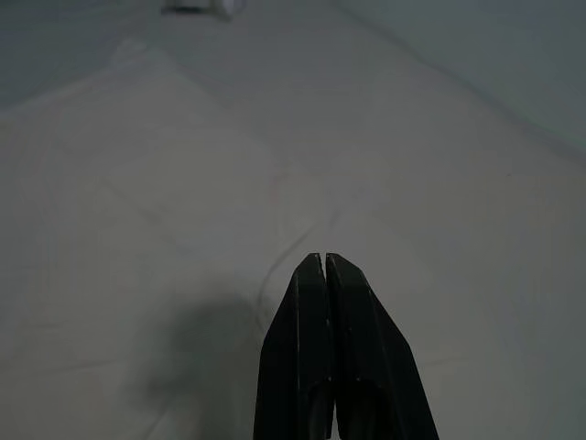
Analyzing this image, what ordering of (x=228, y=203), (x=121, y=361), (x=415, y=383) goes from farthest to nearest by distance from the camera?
1. (x=228, y=203)
2. (x=121, y=361)
3. (x=415, y=383)

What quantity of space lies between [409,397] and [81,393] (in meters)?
0.183

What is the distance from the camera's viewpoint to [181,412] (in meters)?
0.185

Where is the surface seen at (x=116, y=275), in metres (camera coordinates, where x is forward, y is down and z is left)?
(0.221, 0.036, 0.104)

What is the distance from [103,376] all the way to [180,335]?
0.041 meters

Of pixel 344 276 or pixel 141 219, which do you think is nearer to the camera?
pixel 344 276

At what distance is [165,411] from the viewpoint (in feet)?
0.605

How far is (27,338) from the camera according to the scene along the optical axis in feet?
0.636

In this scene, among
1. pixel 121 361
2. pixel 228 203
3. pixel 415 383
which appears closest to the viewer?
pixel 415 383

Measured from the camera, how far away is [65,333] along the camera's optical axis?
198 mm

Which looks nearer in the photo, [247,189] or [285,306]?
[285,306]

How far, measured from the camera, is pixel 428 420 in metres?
0.061

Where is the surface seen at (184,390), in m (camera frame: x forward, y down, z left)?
(0.191, 0.090, 0.055)

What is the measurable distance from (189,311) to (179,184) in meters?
0.103

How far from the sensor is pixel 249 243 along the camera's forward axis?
0.828 ft

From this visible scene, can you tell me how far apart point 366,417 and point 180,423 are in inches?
5.92

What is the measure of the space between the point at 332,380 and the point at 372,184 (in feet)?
0.907

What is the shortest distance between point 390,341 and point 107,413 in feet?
0.560

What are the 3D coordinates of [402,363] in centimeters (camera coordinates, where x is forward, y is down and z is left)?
(6.8, 2.7, -2.0)

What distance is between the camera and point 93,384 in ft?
0.613

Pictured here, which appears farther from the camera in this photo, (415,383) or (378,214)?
(378,214)

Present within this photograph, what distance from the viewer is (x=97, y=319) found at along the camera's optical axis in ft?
0.668

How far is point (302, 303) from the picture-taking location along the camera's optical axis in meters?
0.080
